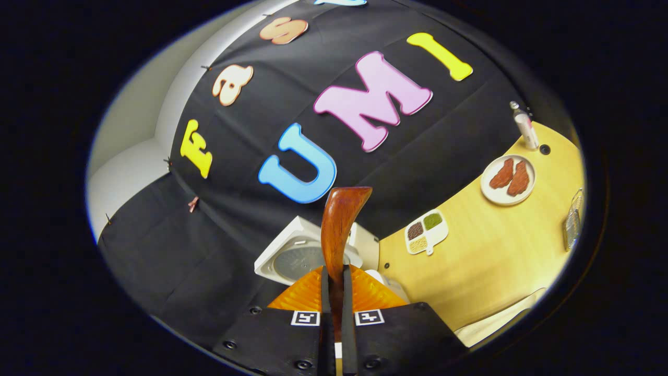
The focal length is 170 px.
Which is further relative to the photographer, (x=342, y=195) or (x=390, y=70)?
(x=390, y=70)

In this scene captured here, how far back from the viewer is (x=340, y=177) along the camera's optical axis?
0.636 m

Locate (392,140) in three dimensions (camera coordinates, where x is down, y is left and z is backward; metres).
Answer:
(-0.199, -0.198, -0.530)

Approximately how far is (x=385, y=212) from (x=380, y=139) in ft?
1.113

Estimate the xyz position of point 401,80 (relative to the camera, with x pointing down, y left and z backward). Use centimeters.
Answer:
(-42.6, -22.4, -40.9)

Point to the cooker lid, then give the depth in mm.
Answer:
[305,258], 354 mm

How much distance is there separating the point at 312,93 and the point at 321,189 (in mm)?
426

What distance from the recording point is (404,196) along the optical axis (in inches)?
24.45

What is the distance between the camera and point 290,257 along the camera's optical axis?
1.136 ft

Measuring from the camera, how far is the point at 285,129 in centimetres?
57.9

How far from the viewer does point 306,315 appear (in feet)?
0.199

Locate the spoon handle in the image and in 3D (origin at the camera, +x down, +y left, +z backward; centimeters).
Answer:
[339,225], at (2.4, -0.3, -10.5)

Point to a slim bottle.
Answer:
[523, 124]

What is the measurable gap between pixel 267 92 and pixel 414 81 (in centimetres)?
54.8

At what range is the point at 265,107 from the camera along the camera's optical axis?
0.546m

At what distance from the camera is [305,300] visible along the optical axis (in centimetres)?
8.0

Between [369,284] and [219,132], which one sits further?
[219,132]

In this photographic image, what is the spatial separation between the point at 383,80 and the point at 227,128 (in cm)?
69.9

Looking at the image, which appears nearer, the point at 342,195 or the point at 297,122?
the point at 342,195

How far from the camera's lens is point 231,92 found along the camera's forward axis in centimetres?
52.5
